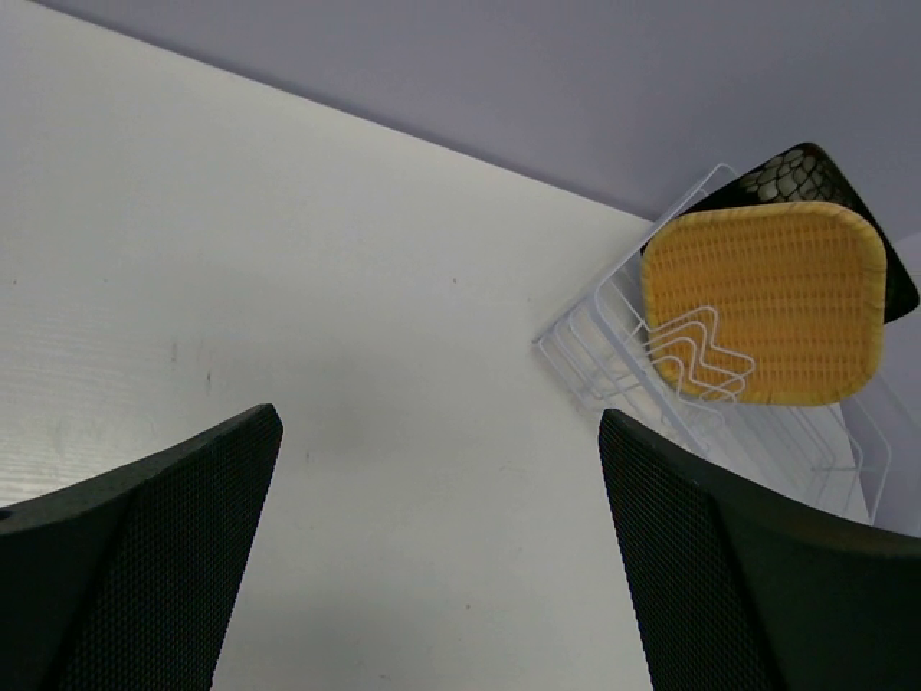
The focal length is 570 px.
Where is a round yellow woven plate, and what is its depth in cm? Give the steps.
Position in the image: (792, 274)
Opposite edges: (764, 206), (764, 402)
Apparent size = 402 − 206 = 196 px
Real size ≈ 18.6 cm
Depth = focal length × real size / apparent size = 570 × 18.6 / 196 = 54.1 cm
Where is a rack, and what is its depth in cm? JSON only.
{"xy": [826, 457], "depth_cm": 71.1}
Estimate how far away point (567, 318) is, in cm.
53.9
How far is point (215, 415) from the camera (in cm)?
37.5
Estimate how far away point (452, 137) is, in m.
0.555
